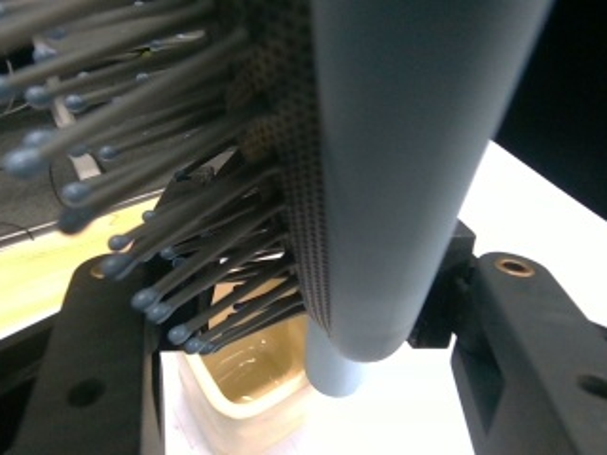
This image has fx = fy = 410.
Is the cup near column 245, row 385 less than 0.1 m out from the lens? No.
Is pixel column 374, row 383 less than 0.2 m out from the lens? No.
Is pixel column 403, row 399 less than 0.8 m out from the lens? Yes.
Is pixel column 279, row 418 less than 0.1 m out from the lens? No.
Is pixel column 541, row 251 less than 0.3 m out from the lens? No.
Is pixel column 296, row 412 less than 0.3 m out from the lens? Yes.
